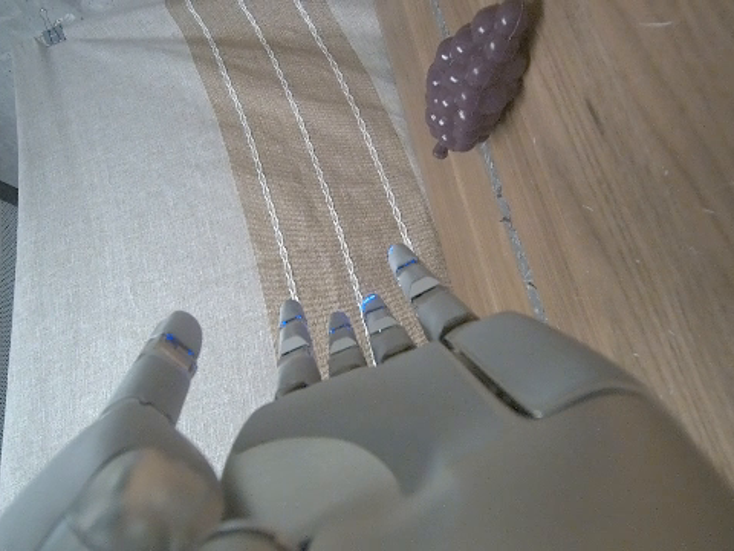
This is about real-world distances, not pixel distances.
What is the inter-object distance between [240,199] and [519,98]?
20.03 inches

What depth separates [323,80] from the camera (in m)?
0.694

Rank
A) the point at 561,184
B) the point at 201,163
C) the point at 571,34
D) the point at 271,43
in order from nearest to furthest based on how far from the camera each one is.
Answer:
the point at 571,34, the point at 561,184, the point at 201,163, the point at 271,43

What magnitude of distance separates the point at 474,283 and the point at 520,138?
0.704ft

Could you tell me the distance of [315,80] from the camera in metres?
0.695

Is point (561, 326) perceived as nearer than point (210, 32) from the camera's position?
Yes

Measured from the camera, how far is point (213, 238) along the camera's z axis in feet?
2.019

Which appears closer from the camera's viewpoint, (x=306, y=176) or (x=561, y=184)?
(x=561, y=184)

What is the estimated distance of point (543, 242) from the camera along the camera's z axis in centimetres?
27.5

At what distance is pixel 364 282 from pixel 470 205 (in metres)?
0.222

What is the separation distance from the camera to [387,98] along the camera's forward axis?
2.205 feet

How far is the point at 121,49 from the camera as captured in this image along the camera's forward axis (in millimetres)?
766

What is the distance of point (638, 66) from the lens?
167 mm

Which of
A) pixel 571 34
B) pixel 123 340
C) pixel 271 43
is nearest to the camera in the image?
pixel 571 34

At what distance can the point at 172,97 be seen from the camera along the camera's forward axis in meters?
0.714

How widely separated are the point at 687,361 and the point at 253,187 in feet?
2.042

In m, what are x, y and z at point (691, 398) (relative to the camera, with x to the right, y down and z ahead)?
(0.154, 0.055, 0.178)

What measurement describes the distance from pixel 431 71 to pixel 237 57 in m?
0.622

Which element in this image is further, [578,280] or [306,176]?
[306,176]

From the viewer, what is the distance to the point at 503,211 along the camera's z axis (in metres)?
0.330

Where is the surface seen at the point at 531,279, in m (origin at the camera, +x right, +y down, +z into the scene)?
(0.139, 0.004, 0.308)

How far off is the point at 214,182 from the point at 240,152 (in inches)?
3.00

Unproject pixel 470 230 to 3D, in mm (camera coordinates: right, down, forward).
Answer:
(123, -50, 432)
